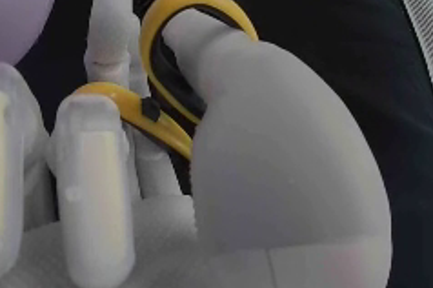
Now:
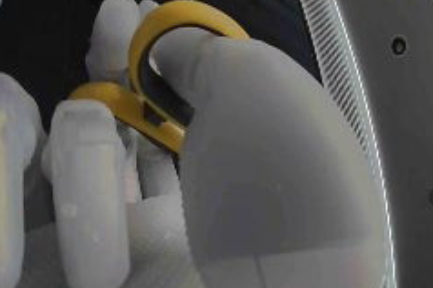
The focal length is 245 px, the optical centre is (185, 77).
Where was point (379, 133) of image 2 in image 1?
out of view
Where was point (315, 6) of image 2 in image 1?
out of view
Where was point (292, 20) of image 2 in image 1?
out of view
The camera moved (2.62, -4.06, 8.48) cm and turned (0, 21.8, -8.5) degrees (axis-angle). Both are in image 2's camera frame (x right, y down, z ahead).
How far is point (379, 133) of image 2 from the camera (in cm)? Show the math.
Same point in image 1: out of view, so can't triangulate
Depth ≈ 100.0 cm
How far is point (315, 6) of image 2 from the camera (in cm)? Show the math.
Same point in image 1: out of view, so can't triangulate
Depth ≈ 135.6 cm
